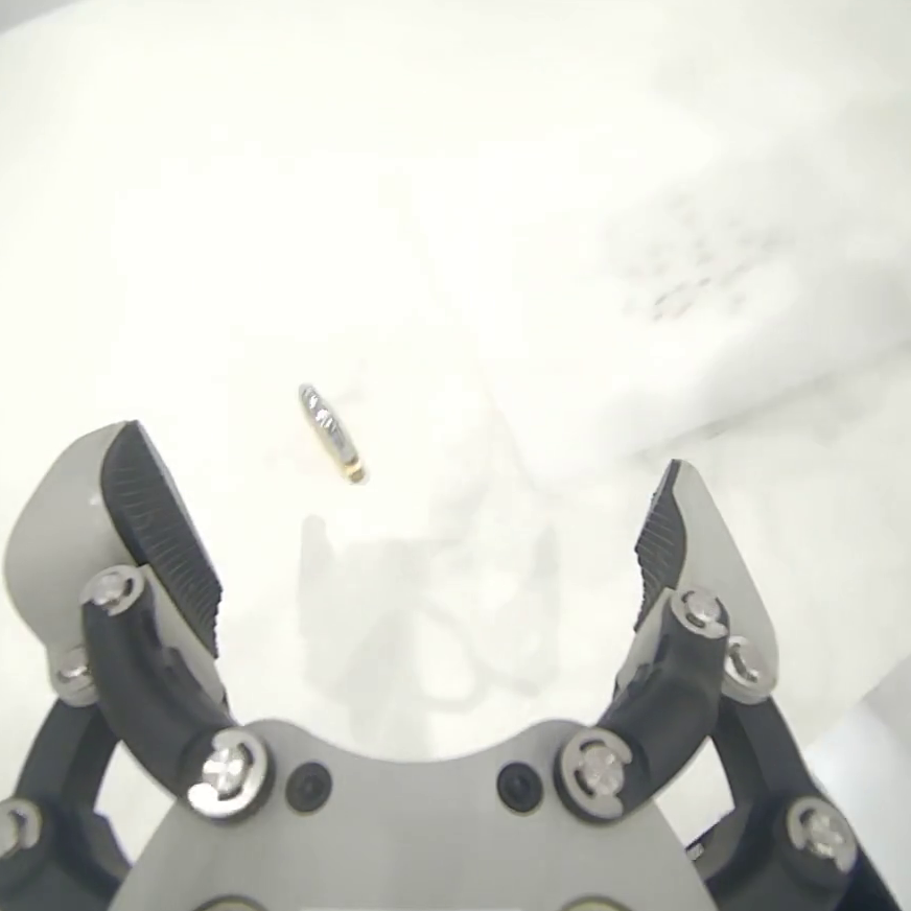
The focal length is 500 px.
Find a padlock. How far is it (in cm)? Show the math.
Location: (330, 435)
Opposite edges: (302, 385), (360, 482)
Size in the image = sqrt((360 - 302)^2 + (482 - 385)^2) = 113 px
Actual size: about 5.5 cm
Distance from the camera = focal length * actual size / size in the image = 500 * 5.5 / 113 = 24.3 cm
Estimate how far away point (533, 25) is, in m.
0.315
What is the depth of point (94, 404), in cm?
24.6
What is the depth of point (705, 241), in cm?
29.0
